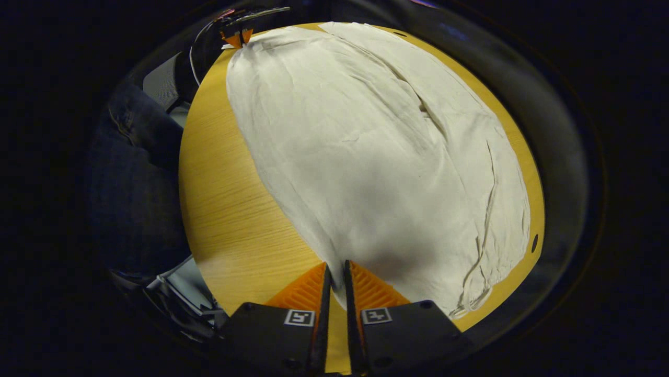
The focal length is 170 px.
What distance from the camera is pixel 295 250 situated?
14.1 centimetres

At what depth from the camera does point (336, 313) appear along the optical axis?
0.128m

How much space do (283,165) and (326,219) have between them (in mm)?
68

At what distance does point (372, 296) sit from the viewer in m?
0.083

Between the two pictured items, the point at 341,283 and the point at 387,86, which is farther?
the point at 387,86

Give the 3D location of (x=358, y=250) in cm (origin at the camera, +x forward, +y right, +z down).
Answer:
(14.3, 2.1, 6.0)

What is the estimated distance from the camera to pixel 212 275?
0.127 meters

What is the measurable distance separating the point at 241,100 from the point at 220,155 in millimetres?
86

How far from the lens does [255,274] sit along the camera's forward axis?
0.134 metres

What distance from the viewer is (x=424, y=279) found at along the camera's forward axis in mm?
142

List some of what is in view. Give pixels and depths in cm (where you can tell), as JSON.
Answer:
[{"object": "trousers", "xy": [377, 147], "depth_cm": 15.6}, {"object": "drawstring", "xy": [483, 251]}]

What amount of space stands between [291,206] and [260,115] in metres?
0.118

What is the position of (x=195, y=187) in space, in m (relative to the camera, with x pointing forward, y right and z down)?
(0.138, -0.157, -0.007)

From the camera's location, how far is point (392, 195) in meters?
0.151

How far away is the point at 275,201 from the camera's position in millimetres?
144

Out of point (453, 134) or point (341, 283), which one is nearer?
point (341, 283)

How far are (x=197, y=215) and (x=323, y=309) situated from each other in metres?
0.163
